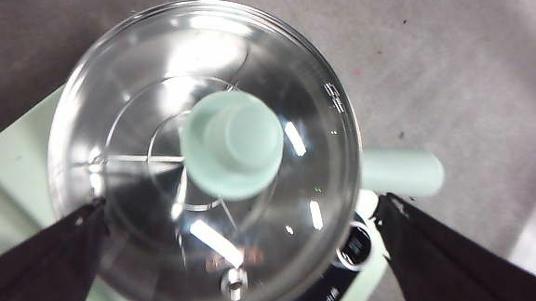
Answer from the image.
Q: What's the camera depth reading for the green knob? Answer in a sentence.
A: The depth is 16.8 cm.
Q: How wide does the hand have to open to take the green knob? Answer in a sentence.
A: I'd say 4.4 cm.
